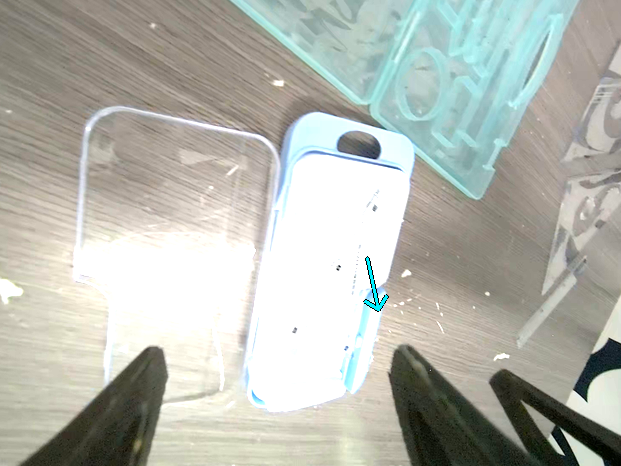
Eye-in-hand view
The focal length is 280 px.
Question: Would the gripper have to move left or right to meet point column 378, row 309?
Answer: right

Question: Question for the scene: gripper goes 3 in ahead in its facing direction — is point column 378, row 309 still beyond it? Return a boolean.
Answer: true

